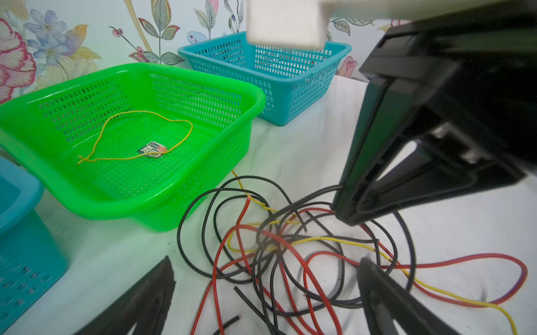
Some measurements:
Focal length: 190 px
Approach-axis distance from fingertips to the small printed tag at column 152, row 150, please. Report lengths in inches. Looks like 10.0 in.
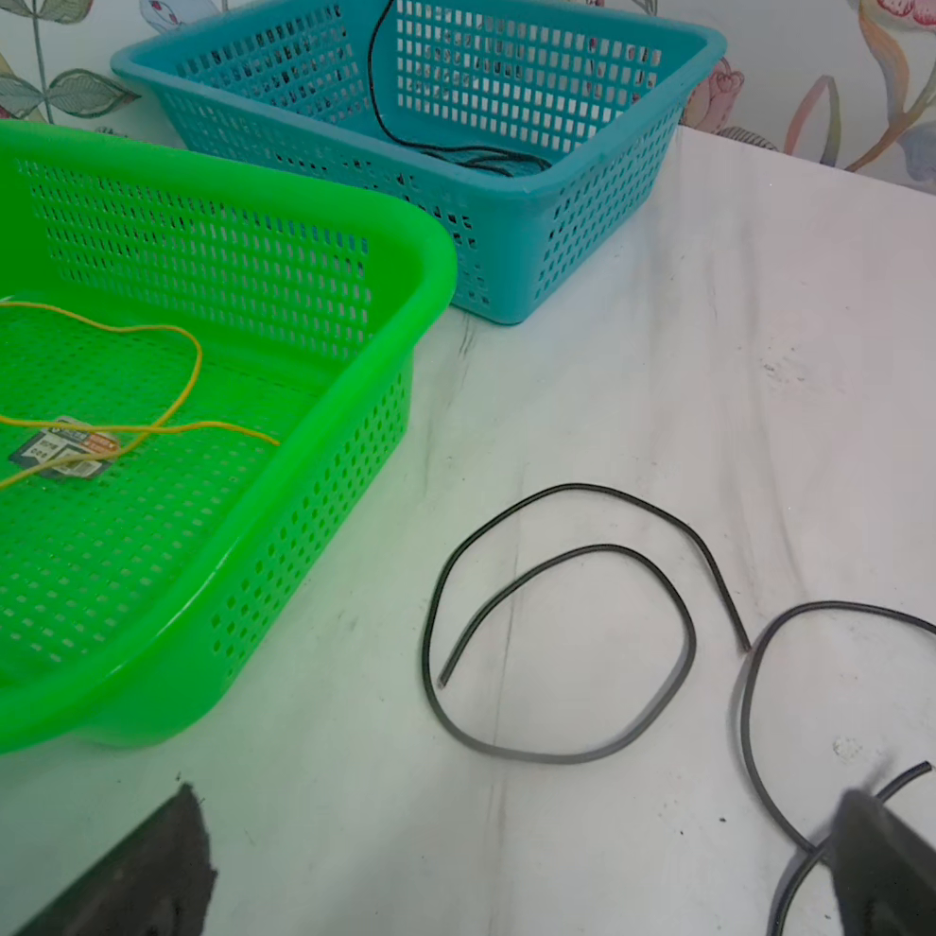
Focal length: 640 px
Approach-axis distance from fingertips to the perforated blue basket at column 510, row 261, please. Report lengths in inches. Looks like 11.6 in.
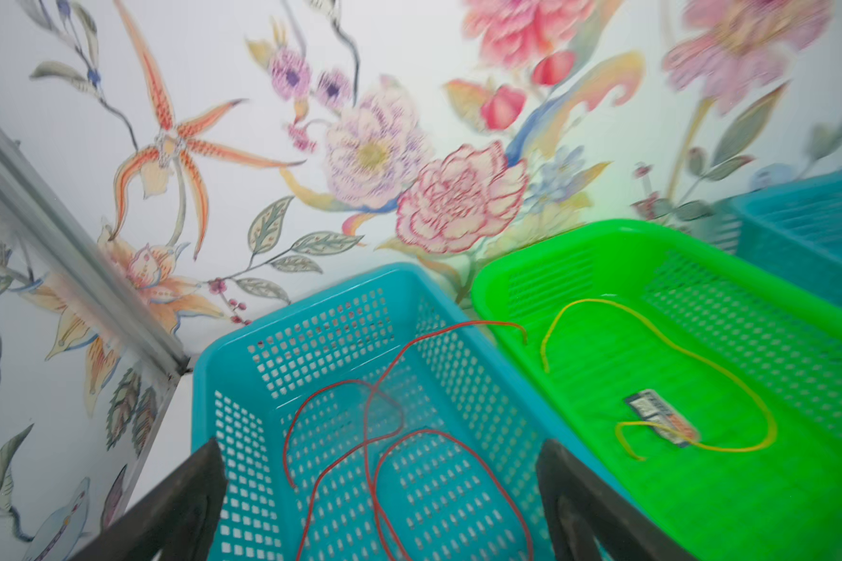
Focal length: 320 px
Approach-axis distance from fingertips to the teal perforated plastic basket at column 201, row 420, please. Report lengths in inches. Looks like 5.3 in.
